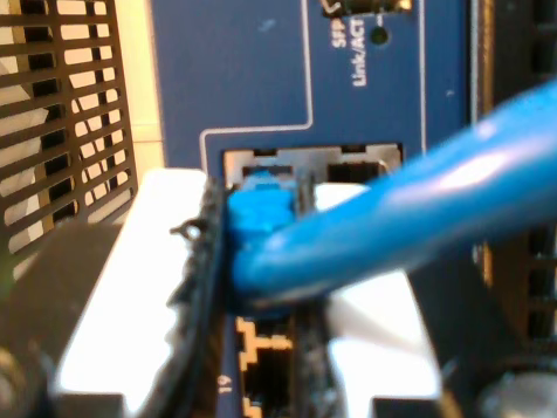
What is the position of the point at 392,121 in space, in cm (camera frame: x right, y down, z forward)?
(1.5, -1.2, 9.7)

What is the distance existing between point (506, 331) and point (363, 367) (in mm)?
15

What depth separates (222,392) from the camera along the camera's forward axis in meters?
0.110

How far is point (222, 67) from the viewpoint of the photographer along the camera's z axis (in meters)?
0.098

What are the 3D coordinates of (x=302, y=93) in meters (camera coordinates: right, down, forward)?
(0.003, -0.016, 0.097)

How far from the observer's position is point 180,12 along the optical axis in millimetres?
97

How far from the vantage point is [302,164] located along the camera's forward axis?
10.0cm

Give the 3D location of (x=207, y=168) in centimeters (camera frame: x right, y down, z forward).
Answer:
(-1.0, -0.6, 10.2)

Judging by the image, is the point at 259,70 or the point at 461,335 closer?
the point at 461,335

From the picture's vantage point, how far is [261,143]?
10.0 centimetres

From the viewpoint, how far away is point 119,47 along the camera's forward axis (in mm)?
490

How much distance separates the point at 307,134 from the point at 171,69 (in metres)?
0.021

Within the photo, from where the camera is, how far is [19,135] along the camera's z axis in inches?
13.74

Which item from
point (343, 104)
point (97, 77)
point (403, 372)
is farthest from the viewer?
point (97, 77)

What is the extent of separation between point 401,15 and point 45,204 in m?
0.317

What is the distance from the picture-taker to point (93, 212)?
1.440 feet

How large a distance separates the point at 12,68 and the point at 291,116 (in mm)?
283

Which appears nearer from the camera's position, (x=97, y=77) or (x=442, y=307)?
(x=442, y=307)

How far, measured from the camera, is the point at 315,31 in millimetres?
95

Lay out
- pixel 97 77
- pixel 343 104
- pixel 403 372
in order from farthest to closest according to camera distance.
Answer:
pixel 97 77 → pixel 343 104 → pixel 403 372

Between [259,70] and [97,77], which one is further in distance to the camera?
[97,77]

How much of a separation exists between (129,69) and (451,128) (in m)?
0.437

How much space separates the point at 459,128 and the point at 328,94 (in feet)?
0.060
